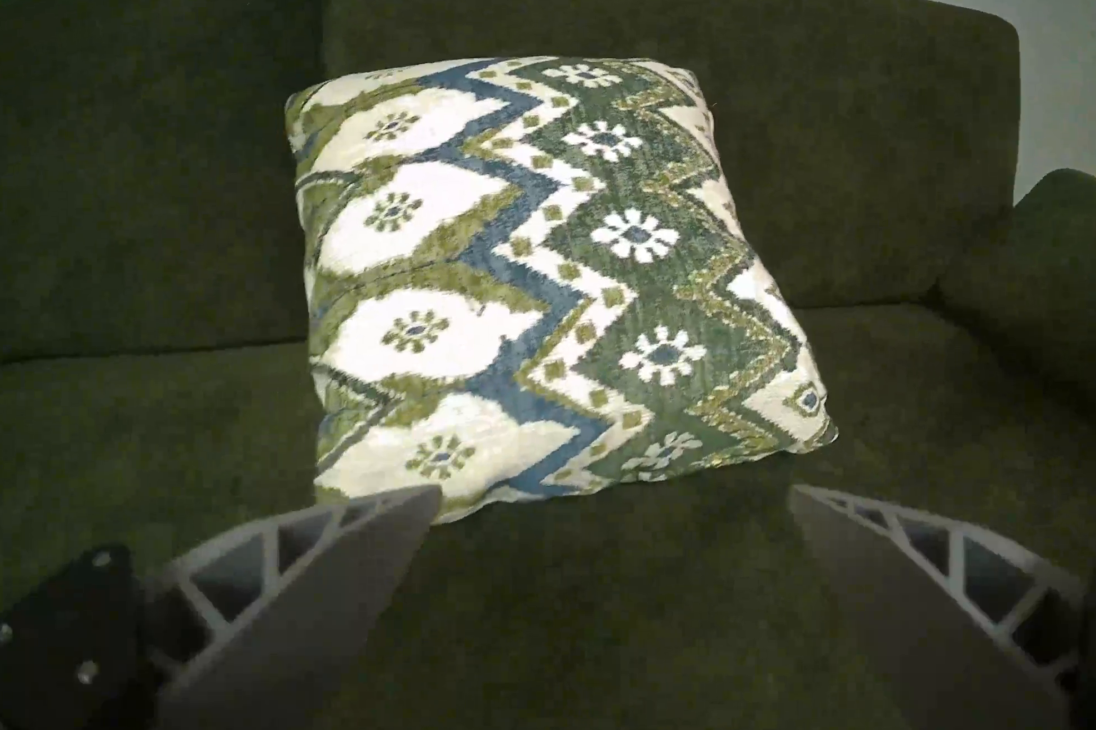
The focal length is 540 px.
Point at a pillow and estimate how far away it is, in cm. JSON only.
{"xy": [549, 312], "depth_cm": 34.7}
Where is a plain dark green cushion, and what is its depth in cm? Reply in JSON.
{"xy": [865, 109], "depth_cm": 66.7}
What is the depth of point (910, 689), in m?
0.073
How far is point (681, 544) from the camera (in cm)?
40.4
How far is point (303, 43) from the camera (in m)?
0.515
